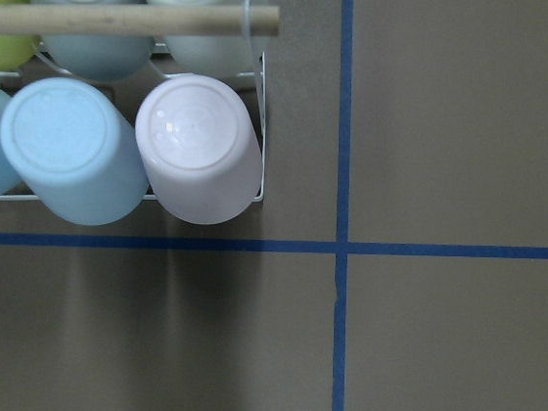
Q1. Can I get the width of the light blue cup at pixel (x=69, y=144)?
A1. Maybe 61 mm.

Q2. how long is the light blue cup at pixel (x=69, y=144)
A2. It measures roughly 94 mm.

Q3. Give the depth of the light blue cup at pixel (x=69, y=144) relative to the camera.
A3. 225 mm from the camera.

